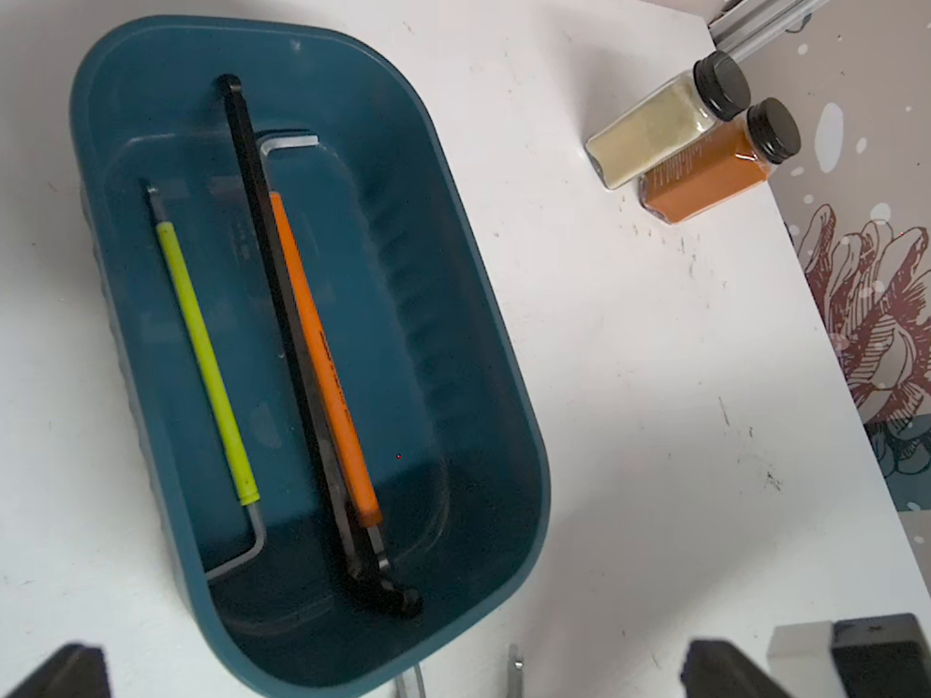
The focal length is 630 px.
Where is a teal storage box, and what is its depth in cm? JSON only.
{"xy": [419, 342], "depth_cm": 33.1}
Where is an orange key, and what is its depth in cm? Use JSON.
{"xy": [344, 432], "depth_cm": 28.6}
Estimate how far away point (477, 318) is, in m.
0.30
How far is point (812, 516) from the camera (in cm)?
51.2
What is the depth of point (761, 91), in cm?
71.3
